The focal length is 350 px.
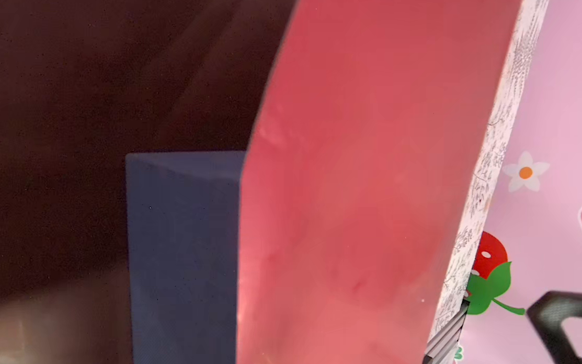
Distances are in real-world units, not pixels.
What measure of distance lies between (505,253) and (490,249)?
0.080 ft

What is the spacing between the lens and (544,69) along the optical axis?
63.2cm

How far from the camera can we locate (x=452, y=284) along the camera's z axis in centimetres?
55.3

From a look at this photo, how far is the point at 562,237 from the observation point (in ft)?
2.009

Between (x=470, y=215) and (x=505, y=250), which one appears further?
(x=505, y=250)

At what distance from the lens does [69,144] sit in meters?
0.105

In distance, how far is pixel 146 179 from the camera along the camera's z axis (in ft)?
0.361

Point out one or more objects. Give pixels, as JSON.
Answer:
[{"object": "gift box", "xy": [181, 299]}]

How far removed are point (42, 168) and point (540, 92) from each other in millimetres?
724

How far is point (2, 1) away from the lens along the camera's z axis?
3.54 inches

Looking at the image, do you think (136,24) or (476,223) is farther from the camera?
(476,223)

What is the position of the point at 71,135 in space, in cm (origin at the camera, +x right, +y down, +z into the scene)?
(-6.7, -1.3, 10.5)

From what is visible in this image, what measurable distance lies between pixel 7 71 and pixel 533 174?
727 mm

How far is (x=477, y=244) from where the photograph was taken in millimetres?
627

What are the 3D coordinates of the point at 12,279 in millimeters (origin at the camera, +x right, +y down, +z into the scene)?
(-84, 27, 96)

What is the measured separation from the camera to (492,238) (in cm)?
67.3

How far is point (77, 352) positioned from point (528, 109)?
0.724 metres

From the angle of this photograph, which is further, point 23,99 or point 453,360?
point 453,360
